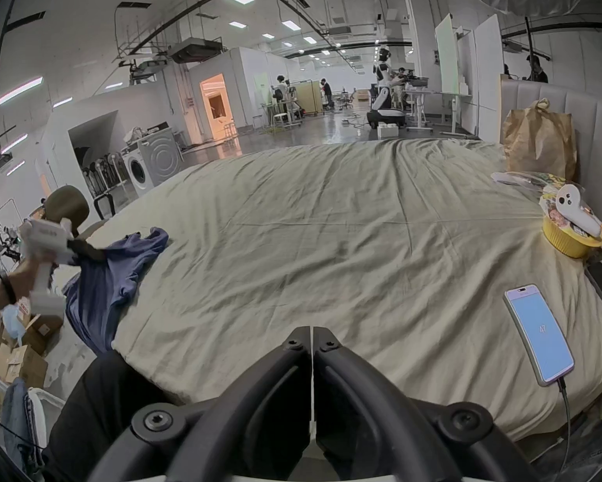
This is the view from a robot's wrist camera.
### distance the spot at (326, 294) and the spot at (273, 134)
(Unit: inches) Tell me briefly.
Roughly 219.3in.

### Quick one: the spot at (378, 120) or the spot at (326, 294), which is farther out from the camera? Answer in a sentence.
It would be the spot at (378, 120).

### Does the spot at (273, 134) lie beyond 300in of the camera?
No

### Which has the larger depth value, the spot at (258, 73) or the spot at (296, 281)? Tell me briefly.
Farther: the spot at (258, 73)

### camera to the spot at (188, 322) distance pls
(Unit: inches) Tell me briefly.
Estimated at 12.1in.

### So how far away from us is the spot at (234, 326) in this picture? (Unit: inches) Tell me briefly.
Looks like 11.4in.

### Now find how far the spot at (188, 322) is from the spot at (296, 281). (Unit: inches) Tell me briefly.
Somewhere around 7.3in.

